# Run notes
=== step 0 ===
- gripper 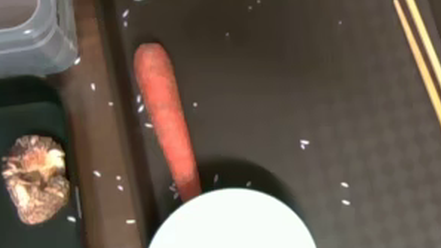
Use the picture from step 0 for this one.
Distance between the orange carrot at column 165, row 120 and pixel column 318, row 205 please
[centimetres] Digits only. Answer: 13.7
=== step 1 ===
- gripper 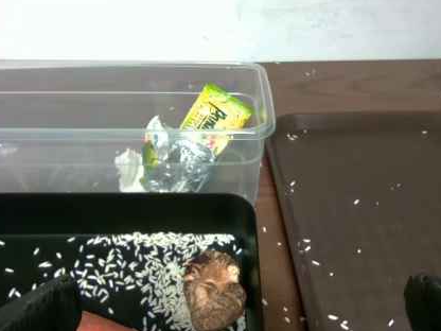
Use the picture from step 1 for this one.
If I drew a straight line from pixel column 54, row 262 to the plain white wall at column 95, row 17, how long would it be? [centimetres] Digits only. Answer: 40.7
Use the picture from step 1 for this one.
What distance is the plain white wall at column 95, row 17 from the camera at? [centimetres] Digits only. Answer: 54.4
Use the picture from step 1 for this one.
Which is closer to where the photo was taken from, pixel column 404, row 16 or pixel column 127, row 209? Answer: pixel column 127, row 209
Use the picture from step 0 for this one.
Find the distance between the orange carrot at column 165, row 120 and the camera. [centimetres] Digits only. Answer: 38.1
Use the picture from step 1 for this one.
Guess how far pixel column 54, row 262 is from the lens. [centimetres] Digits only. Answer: 28.1
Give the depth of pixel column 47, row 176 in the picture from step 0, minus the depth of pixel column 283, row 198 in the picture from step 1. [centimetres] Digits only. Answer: 5.2
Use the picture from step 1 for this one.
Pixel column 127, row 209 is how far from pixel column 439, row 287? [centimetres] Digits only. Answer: 25.2
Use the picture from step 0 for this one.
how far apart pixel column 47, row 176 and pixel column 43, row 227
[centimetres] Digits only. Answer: 4.1
